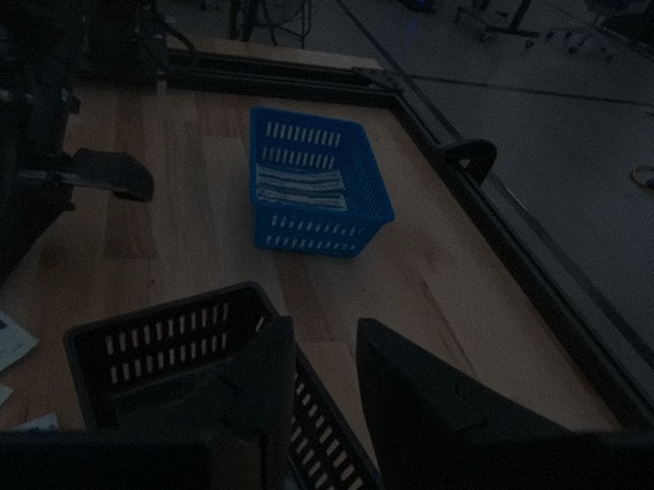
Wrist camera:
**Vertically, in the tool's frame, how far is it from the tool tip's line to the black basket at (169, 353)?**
down by 0.095 m

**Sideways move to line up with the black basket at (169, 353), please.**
left by 0.078 m

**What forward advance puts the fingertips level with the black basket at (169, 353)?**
about 0.140 m

